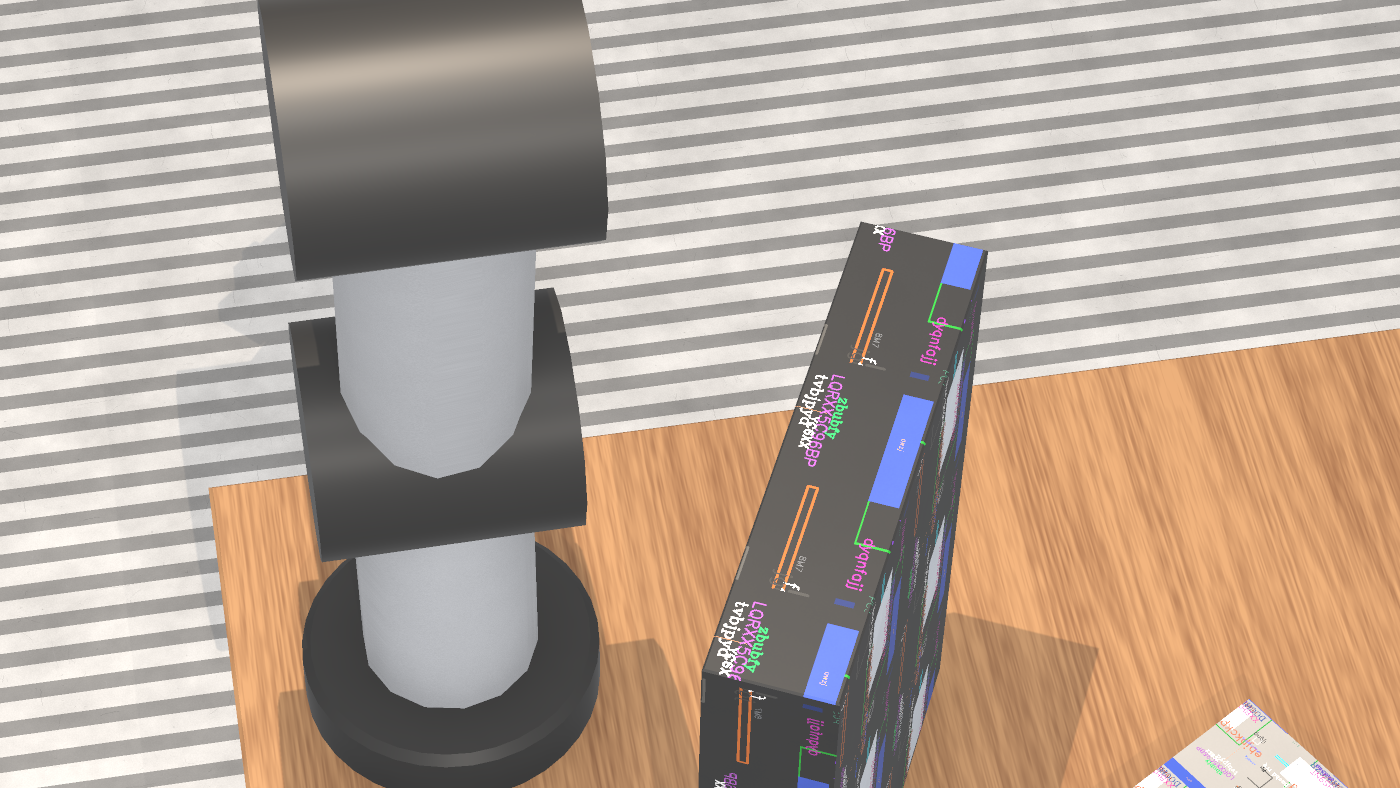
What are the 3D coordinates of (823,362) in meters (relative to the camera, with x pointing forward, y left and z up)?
(1.457, -0.048, 0.012)

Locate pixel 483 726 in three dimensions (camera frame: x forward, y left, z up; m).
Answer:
(1.663, 0.095, -0.146)

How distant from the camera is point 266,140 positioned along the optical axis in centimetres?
289.3

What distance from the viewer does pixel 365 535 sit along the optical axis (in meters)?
1.536

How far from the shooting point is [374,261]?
4.331 ft

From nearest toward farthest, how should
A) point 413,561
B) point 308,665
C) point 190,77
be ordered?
point 413,561 < point 308,665 < point 190,77

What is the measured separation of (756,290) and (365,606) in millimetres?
1192

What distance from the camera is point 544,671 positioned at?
1.682 meters

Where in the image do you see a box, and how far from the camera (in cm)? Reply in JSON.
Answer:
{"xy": [852, 535], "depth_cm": 140.7}

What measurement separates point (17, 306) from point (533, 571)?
1229 mm

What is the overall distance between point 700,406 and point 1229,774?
3.637 feet

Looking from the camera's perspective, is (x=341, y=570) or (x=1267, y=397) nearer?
(x=341, y=570)

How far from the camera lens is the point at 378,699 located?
1.671 m

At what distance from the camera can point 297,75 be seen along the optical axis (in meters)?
1.287

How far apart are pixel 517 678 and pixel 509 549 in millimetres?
100

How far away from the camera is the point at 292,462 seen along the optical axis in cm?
270.4

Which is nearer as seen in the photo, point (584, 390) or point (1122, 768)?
point (1122, 768)

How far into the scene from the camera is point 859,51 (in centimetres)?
295.9
